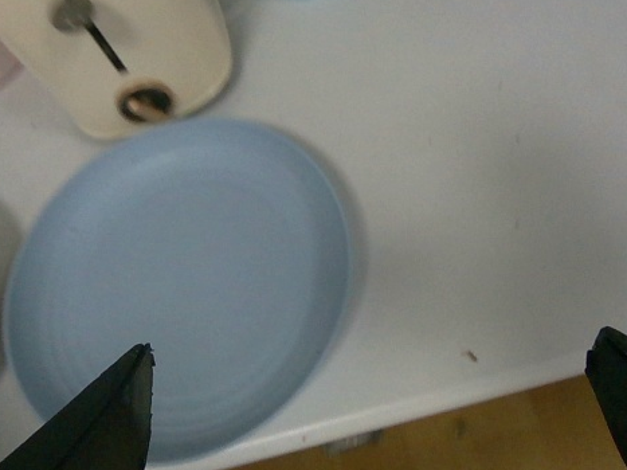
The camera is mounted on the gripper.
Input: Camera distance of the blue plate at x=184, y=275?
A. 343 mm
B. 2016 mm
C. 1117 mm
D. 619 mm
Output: A
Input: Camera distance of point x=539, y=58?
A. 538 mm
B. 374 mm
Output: B
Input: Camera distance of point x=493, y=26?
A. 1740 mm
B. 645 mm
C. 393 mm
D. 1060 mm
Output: C
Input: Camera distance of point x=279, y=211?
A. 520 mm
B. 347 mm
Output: B
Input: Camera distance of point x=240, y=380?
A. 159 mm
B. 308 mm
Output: B
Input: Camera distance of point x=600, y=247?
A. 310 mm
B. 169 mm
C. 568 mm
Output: A
